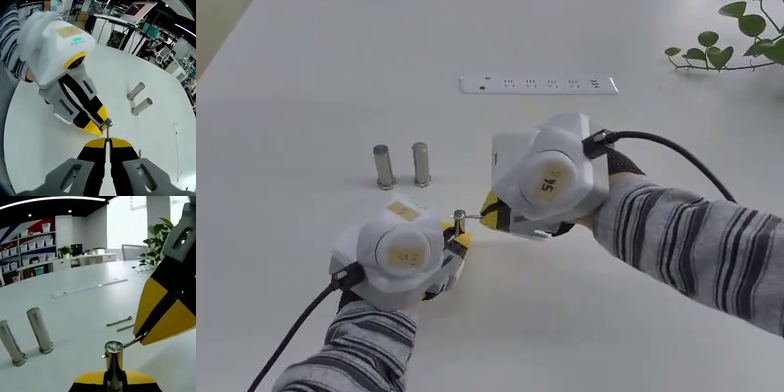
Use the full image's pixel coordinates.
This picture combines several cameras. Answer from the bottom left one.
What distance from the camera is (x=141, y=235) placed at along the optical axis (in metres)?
3.060

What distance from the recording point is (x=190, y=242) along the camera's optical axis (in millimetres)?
74

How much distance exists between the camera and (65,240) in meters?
5.034

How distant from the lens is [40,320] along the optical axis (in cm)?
15.6

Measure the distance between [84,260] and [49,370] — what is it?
412.7cm

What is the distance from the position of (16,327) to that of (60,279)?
43.9 centimetres

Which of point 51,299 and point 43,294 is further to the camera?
point 43,294

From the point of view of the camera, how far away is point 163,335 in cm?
7.9

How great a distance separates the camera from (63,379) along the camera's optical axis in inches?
4.78

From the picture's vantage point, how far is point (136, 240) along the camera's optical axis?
328.7 cm

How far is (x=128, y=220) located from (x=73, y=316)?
12.804 ft

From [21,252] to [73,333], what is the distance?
16.920 feet

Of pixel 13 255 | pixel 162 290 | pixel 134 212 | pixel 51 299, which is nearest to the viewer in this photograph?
pixel 162 290

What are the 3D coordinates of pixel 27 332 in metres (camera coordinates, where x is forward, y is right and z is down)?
(0.219, -0.141, 0.069)

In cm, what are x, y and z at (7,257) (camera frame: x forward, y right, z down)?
(390.6, -342.7, -153.6)

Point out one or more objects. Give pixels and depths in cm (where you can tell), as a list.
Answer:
- upright metal pin (114,359): 8.6 cm
- cotter pin (132,342)

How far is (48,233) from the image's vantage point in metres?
4.587

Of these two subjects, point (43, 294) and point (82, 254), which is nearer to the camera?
point (43, 294)
